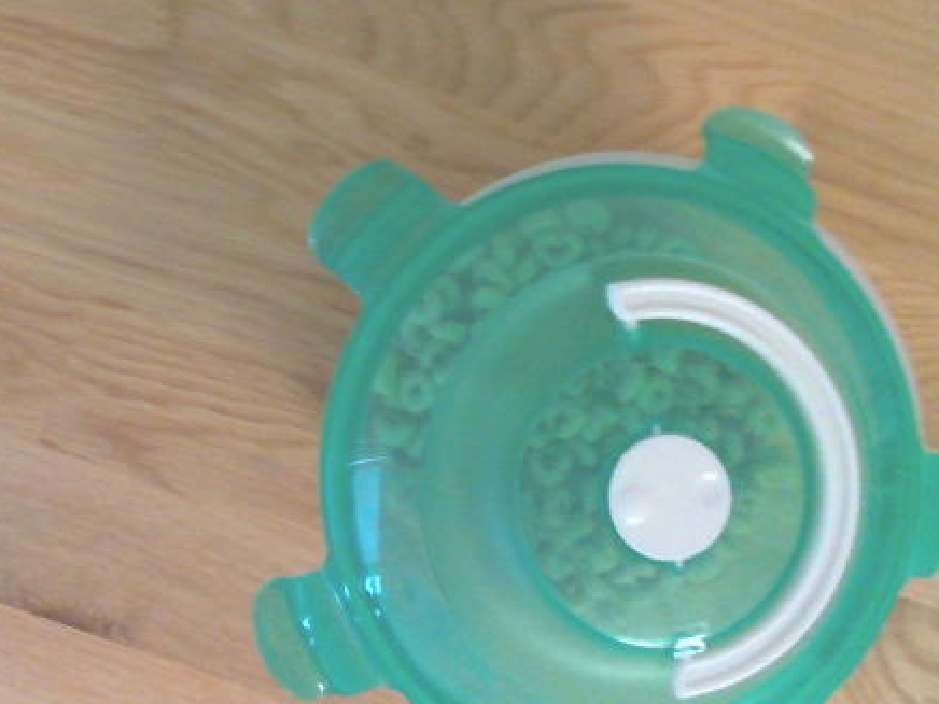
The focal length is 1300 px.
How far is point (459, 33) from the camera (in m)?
0.43
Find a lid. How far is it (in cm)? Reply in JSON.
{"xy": [625, 468], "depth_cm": 30.3}
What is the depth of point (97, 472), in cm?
41.5
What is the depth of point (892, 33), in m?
0.45
